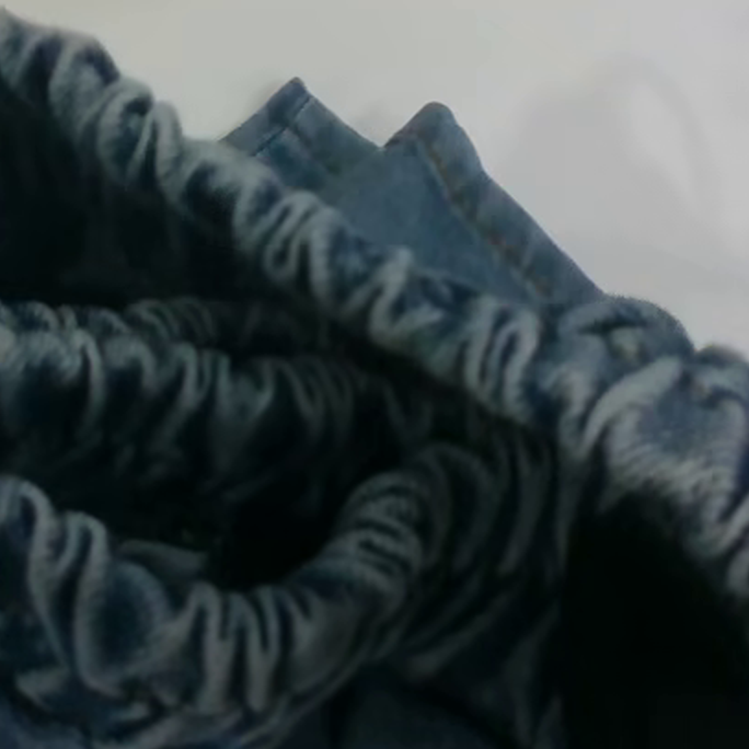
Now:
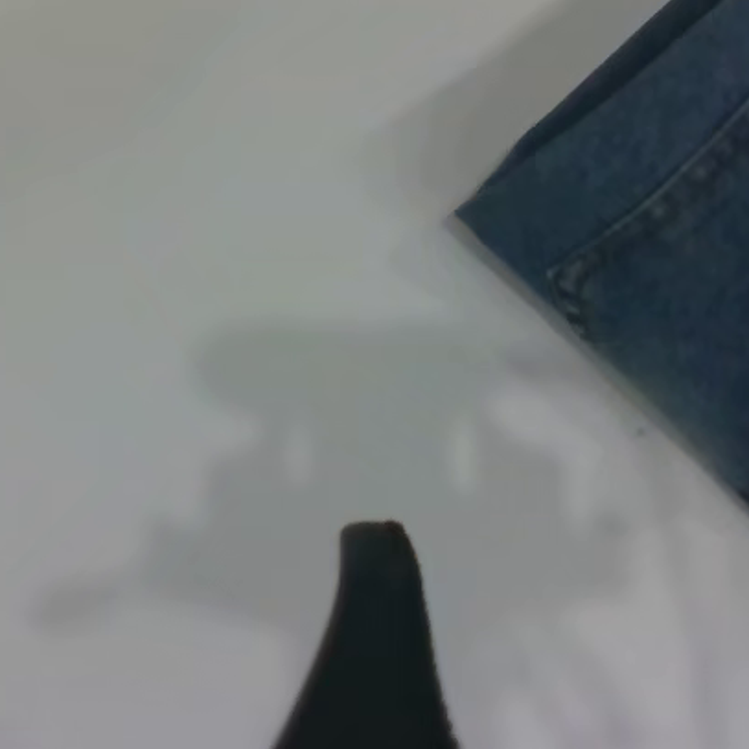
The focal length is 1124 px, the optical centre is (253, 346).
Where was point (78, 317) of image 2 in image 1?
out of view
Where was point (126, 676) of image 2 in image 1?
out of view
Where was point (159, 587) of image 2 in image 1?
out of view
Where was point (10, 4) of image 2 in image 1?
out of view
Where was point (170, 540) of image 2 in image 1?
out of view
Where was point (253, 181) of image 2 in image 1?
out of view
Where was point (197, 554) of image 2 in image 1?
out of view
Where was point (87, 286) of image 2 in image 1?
out of view
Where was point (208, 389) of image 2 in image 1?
out of view
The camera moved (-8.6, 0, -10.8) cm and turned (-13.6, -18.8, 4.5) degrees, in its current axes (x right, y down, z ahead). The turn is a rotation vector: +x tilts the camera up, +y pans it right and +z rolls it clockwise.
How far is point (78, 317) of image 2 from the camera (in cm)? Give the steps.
Same point in image 1: out of view, so can't triangulate
Depth by eye ≈ 38.7 cm
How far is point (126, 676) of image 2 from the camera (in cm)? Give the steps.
Same point in image 1: out of view, so can't triangulate
Depth by eye ≈ 36.2 cm
